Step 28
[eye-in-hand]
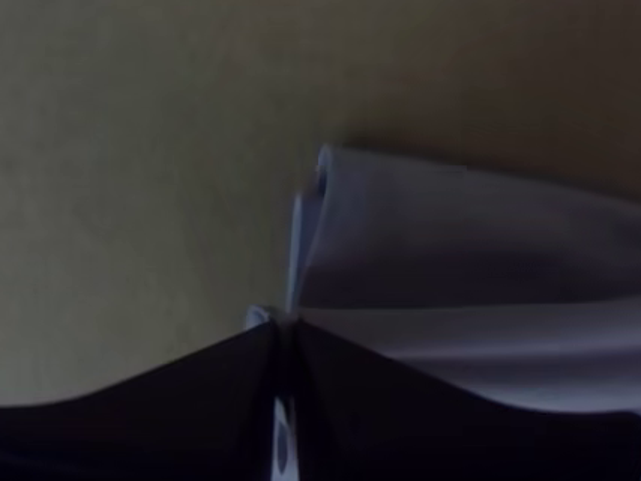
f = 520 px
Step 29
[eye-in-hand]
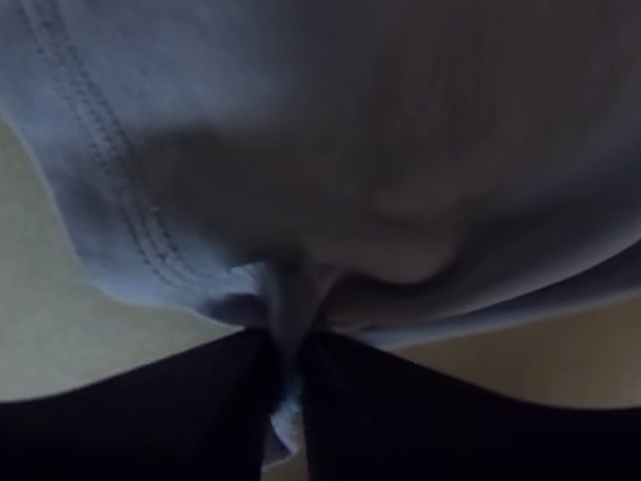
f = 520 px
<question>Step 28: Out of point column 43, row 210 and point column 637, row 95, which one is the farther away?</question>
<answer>point column 637, row 95</answer>
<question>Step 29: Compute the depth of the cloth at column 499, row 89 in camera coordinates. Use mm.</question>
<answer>92</answer>
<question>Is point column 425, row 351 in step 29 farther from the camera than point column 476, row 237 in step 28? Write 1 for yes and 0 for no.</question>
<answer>0</answer>
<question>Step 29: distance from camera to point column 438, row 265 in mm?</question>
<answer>109</answer>
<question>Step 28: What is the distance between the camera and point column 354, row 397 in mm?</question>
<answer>63</answer>
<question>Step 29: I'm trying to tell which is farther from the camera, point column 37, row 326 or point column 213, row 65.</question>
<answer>point column 37, row 326</answer>
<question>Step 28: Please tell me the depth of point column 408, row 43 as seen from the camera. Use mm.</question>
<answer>191</answer>
